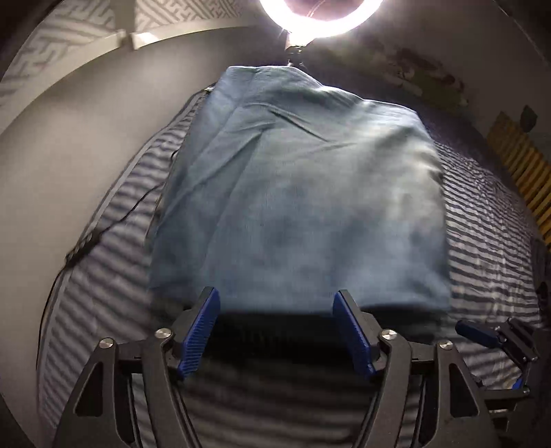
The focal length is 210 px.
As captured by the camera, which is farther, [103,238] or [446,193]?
[446,193]

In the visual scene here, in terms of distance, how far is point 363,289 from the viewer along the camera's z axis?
136mm

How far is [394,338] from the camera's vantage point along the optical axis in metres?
0.064

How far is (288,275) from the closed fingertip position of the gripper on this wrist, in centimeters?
1.3

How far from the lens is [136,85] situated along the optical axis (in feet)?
0.790

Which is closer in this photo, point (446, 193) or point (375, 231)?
point (375, 231)

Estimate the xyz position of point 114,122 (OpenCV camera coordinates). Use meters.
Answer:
(-0.273, -0.190, 0.238)

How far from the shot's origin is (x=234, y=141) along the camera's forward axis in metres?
0.170

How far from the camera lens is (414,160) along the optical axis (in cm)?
18.8

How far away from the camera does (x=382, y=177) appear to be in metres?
0.176

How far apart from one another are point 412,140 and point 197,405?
38.1cm

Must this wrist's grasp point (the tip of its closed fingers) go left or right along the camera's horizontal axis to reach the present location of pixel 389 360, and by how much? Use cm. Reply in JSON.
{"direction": "right", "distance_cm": 3.7}

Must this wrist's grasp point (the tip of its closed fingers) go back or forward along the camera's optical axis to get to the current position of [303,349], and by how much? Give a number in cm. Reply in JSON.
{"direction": "forward", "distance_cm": 6.2}

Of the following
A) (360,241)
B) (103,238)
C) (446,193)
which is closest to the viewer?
(360,241)

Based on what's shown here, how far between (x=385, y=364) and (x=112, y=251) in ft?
1.055

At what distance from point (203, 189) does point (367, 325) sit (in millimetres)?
139

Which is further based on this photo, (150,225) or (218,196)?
(150,225)

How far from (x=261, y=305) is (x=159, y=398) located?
0.095 meters

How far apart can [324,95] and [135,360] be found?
278mm

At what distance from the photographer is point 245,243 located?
0.469 ft

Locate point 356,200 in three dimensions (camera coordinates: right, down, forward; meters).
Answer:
(0.064, -0.029, 0.162)

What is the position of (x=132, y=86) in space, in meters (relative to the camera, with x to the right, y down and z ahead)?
(-0.253, -0.261, 0.234)

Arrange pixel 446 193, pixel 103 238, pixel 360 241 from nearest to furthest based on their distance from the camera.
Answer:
pixel 360 241 → pixel 103 238 → pixel 446 193

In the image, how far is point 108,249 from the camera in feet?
0.760

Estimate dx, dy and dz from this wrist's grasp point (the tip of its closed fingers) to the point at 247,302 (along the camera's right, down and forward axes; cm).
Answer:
(-1.9, 0.8, 0.0)

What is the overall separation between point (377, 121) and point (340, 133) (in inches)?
2.67

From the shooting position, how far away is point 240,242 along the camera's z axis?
5.63 inches
